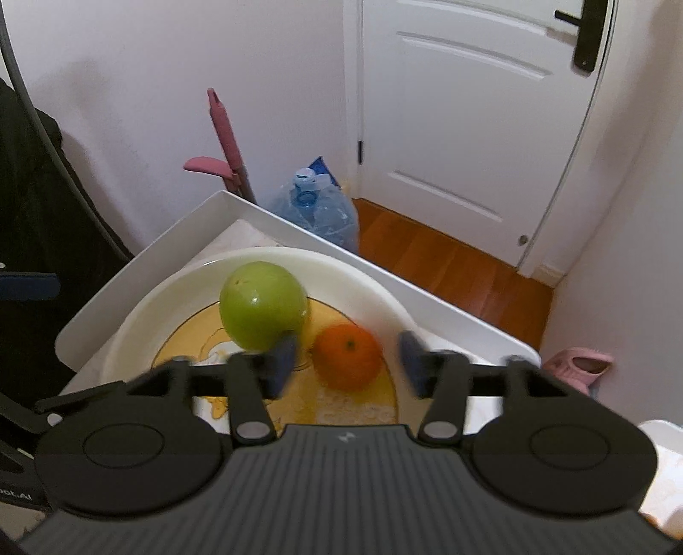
- the orange, width
- Roughly 4.0 centimetres.
- Is the green apple or is the smooth glazed plate at (170, 295) the farther one from the camera?
- The smooth glazed plate.
- From the camera, how far is the duck-print plate at (141, 308)?
- Roughly 18.0 centimetres.
